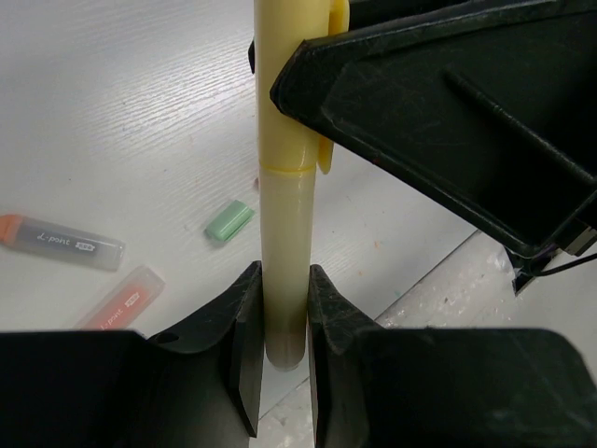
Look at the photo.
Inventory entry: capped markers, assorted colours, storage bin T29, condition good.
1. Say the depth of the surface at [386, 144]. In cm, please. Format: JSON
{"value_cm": 8.1}
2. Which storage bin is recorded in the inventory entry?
Bin T29
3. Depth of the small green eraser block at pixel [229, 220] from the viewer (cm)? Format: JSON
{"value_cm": 32.4}
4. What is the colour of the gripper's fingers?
The gripper's fingers are black.
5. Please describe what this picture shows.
A dark gripper holds an upright marker-like object above a pale surface on which other stationery items are lying.
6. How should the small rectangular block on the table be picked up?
Gently, by its two long sides.
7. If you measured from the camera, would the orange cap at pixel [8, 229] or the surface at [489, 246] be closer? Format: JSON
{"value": "orange cap at pixel [8, 229]"}
